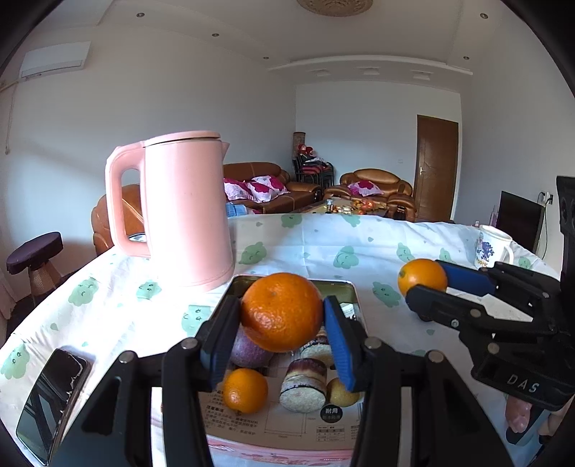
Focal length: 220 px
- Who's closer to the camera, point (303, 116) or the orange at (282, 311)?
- The orange at (282, 311) is nearer.
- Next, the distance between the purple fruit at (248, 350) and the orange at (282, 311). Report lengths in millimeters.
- Roughly 90mm in a straight line.
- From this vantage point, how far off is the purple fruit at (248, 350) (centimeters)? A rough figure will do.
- Roughly 17cm from the viewpoint.
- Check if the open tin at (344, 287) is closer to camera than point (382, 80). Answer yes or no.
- yes
